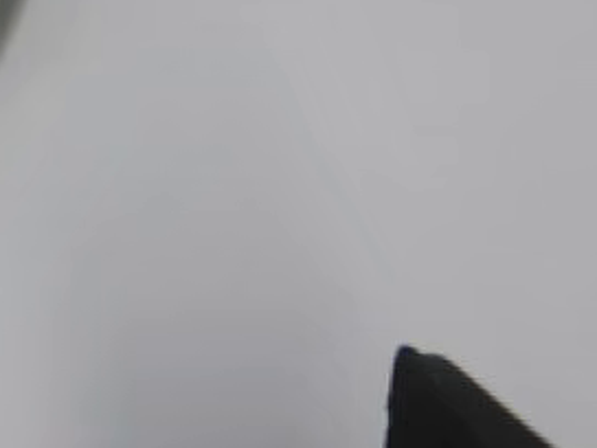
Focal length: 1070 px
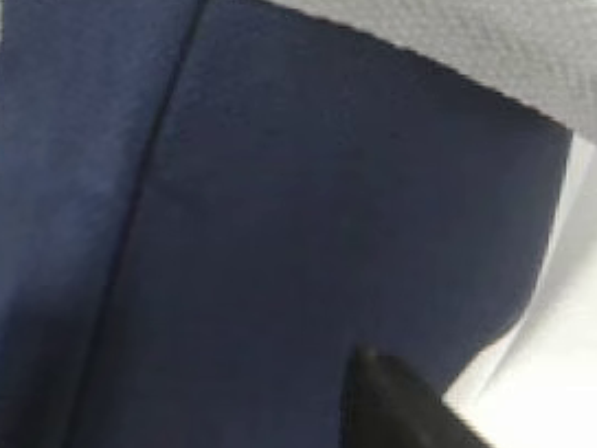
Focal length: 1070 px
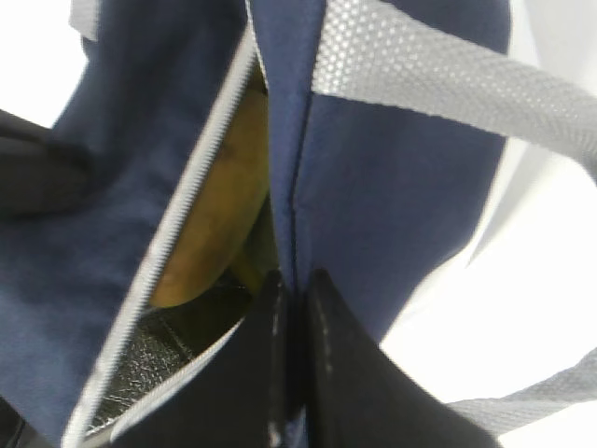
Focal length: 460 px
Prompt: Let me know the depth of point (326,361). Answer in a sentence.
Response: From the lens, point (326,361) is about 7.8 cm away.

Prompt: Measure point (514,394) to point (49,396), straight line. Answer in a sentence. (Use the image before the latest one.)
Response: The distance separating point (514,394) and point (49,396) is roughly 19.0 cm.

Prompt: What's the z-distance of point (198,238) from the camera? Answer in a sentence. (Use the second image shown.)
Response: Point (198,238) appears at a camera distance of 12.9 cm.

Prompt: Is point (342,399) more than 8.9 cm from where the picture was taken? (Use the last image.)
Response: no

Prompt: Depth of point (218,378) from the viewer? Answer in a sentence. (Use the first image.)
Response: The camera sees point (218,378) at a depth of 37.6 cm.

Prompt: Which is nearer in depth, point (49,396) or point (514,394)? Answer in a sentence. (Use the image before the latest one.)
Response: Of the two, point (49,396) and point (514,394), the one nearest the camera is point (49,396).

